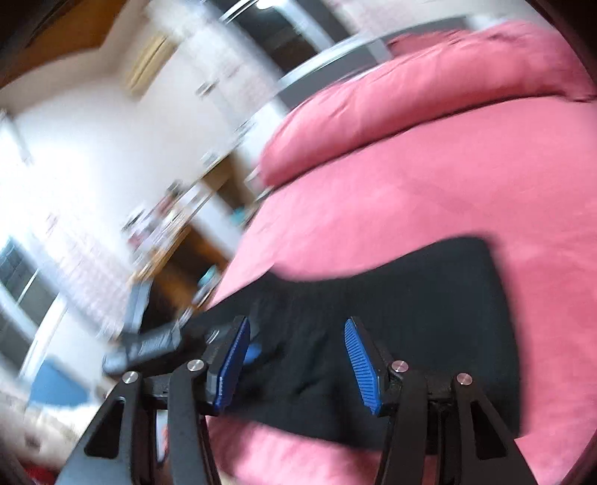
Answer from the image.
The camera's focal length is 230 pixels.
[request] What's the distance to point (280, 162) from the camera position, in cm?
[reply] 75.3
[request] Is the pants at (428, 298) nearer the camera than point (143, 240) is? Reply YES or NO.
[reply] YES
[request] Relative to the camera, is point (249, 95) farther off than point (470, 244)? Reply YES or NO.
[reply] YES
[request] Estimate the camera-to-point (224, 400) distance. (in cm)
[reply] 6.7
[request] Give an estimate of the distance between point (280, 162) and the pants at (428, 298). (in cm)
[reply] 69.0
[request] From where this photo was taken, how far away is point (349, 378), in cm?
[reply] 20.5
